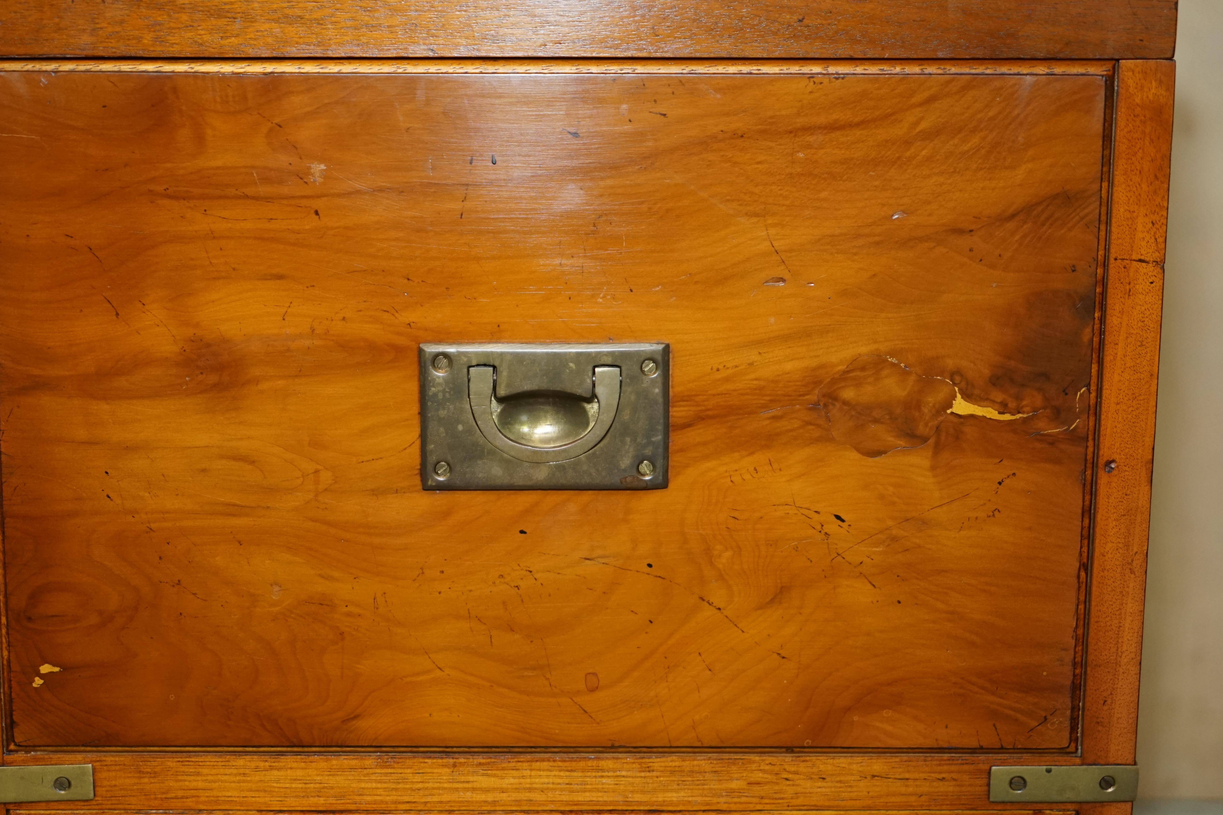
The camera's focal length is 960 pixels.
how long is the thing, the brass drop handle @ (544, 416)
(A) 3 cm
(B) 5 cm
(C) 8 cm
(D) 2 cm
B
What's the end-to-end length of the burr yew wood panel @ (540, 226)?
(A) 9 cm
(B) 40 cm
(C) 19 cm
(D) 4 cm
B
Please tell me how long the recessed brass handle plate @ (544, 417) is.
(A) 5 cm
(B) 9 cm
B
I want to know how far the brass drop handle @ (544, 416) is from the camera.
(A) 109 cm
(B) 63 cm
(C) 21 cm
(D) 36 cm
D
